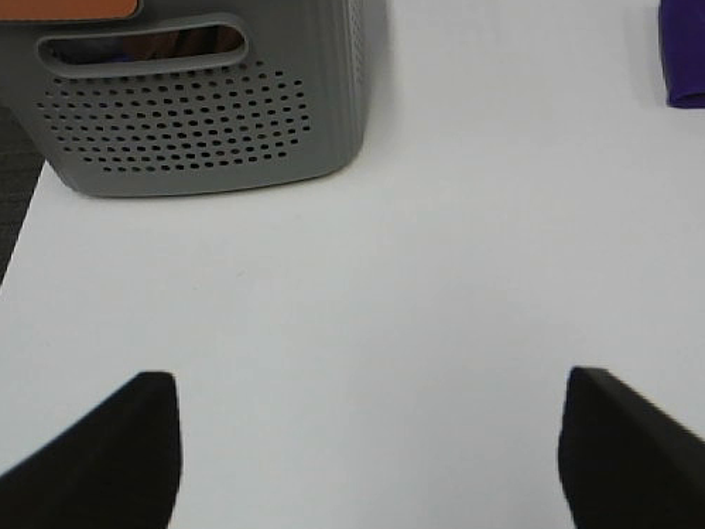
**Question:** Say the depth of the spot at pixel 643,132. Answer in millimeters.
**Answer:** Roughly 511 millimeters from the viewpoint.

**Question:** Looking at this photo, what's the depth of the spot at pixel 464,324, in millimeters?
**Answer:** Its depth is about 432 millimeters.

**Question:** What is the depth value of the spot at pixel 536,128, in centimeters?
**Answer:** It's 52.5 centimeters away.

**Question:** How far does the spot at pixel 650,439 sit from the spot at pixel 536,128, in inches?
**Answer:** approx 18.2 inches

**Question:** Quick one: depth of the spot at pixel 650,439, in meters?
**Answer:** It's roughly 0.092 meters from the lens.

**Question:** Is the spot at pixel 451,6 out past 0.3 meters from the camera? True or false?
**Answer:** true

